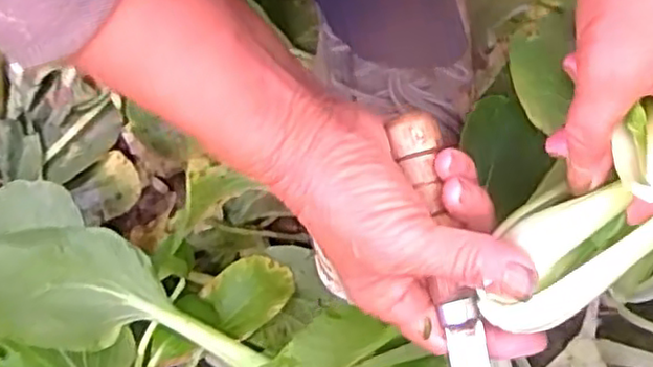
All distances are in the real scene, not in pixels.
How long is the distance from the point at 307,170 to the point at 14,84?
13.06 inches

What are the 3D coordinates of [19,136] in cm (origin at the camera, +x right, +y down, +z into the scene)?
(-20.0, -3.2, 52.5)

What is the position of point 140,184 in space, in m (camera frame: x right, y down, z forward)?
(-0.114, 0.000, 0.485)

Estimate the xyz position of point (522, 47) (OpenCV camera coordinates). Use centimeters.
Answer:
(10.4, -7.2, 36.6)

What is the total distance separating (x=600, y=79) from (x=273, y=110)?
128 mm

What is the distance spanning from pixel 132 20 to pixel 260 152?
0.217ft

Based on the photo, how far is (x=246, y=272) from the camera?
42.8 cm

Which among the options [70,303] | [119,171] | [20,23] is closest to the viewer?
[20,23]

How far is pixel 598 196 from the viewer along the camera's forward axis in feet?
0.924

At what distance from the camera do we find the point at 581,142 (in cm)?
26.8

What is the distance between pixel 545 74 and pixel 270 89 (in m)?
0.152

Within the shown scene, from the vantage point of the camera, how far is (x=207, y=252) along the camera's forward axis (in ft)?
1.453

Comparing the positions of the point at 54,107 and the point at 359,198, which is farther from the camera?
the point at 54,107

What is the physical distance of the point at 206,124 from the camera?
29.2cm

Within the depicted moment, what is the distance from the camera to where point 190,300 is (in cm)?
41.9

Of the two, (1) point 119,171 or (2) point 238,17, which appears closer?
(2) point 238,17

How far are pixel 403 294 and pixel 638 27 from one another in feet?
0.483

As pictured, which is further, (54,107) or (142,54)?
(54,107)

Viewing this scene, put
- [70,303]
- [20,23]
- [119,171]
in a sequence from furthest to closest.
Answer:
[119,171] > [70,303] > [20,23]

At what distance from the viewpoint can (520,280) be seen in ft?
0.892

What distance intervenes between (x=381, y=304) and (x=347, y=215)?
0.050 metres

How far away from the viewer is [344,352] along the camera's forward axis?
356mm

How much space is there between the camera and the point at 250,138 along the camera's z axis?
0.958ft
